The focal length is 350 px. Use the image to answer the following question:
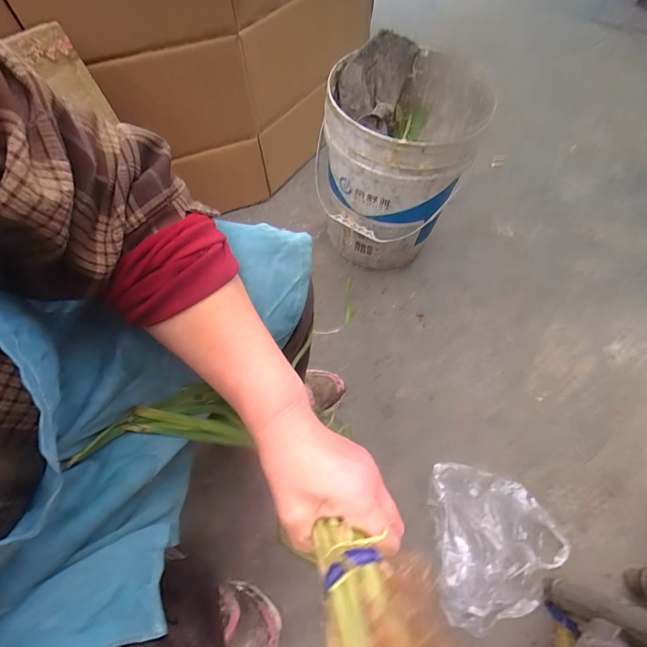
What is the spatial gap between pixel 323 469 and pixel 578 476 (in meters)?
0.714

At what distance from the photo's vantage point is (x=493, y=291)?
0.867 metres

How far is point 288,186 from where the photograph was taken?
1.069 m

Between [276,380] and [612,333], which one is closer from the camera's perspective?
[276,380]

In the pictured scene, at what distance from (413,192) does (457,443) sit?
19.68 inches

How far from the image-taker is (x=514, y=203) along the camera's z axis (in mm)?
987

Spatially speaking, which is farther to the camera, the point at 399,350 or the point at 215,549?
the point at 399,350

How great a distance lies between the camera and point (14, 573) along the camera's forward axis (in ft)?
0.773

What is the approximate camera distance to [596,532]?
65.4 cm

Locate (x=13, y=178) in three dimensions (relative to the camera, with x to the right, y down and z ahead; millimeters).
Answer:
(-146, -68, 165)

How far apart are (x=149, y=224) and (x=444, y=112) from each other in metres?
0.805

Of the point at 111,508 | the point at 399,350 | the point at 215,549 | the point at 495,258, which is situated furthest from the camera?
the point at 495,258

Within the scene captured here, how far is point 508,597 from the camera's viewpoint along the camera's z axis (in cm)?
53.3

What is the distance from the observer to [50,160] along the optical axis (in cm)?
18.4

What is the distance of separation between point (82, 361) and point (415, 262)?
741mm

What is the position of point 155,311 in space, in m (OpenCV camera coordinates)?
(-0.122, -0.009, 0.254)

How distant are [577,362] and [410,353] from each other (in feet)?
1.253

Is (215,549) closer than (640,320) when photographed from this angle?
Yes

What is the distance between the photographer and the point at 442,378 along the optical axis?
76.6cm

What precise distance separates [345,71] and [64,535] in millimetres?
823

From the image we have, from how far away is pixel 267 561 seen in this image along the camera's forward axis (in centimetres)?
61.1

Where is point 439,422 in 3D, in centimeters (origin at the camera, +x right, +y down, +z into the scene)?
(24.3, 20.6, 72.6)

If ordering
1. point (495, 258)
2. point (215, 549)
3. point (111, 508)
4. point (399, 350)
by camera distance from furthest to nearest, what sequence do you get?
point (495, 258), point (399, 350), point (215, 549), point (111, 508)
